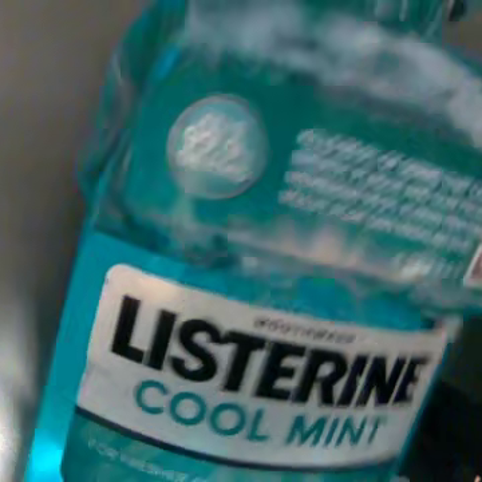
1. Could you work out the full three-part move from my fingertips to the blue-green Listerine Cool Mint bottle located at <293, 268>?
right 1.6 centimetres / up 4.3 centimetres / back 1.9 centimetres
